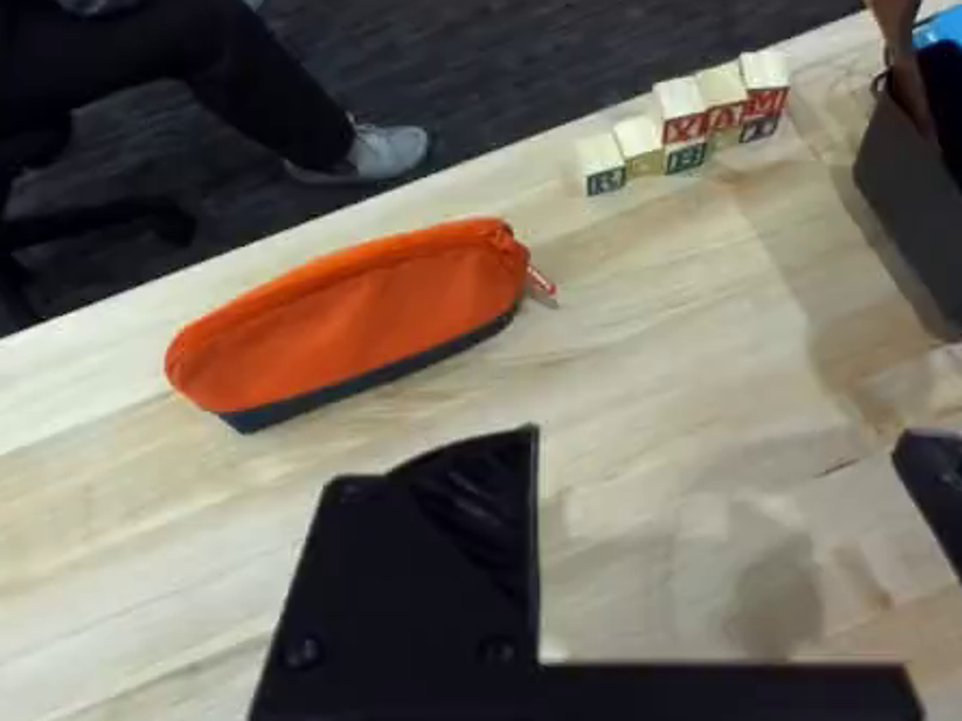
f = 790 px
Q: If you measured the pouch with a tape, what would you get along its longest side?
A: Around 23.4cm
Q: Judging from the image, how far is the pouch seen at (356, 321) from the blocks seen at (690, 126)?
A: Around 26.5cm
